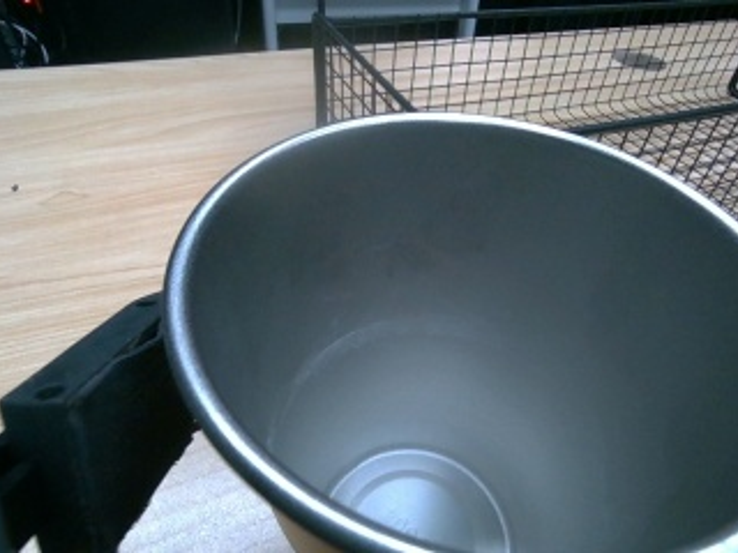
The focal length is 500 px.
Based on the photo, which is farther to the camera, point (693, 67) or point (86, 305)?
point (693, 67)

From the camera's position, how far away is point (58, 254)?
0.755ft

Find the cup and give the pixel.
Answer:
[501, 346]

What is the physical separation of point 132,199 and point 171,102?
4.48 inches

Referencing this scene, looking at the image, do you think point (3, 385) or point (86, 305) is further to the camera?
point (86, 305)

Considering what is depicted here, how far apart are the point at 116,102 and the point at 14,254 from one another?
154 mm

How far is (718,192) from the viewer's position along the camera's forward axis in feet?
0.96

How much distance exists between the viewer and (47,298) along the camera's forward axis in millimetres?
211

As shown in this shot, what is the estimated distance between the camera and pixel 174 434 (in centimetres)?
7.9

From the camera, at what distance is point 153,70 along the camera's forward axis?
38.0cm

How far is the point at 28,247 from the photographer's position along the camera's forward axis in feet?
0.76

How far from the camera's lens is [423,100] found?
1.189 ft

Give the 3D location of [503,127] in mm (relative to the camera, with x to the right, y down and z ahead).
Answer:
(25, -27, 91)

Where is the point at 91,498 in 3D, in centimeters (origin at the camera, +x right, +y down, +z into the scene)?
(-3.4, 2.7, 6.3)

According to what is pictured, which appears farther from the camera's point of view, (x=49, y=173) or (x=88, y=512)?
(x=49, y=173)

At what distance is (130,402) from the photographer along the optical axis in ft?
0.23

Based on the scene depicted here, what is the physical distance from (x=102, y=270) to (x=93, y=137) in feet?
0.41

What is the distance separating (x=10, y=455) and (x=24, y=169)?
10.71 inches
